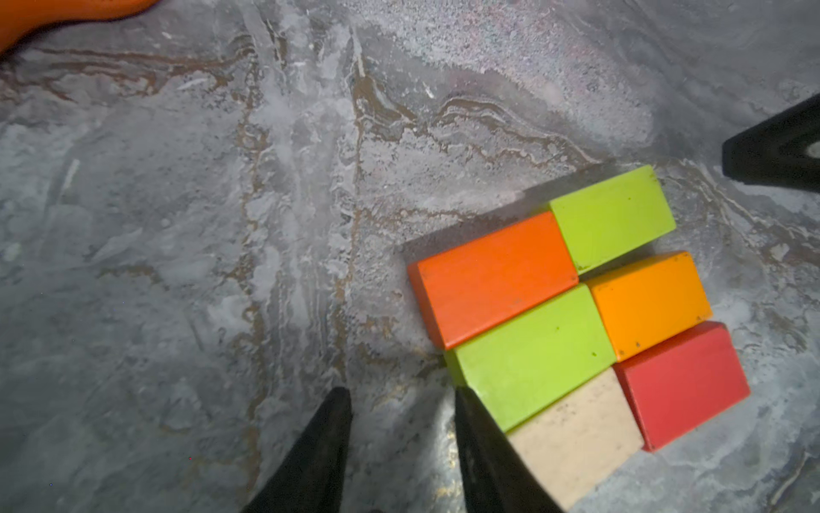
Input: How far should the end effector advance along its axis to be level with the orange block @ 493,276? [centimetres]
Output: 2.0 cm
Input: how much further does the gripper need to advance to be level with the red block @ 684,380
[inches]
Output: 0.4 in
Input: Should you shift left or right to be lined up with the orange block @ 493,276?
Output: right
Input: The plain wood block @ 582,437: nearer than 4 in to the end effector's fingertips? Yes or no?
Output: yes
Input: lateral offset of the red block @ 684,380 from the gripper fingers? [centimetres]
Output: 10.5 cm to the right
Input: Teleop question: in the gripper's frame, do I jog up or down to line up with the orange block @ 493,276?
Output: up
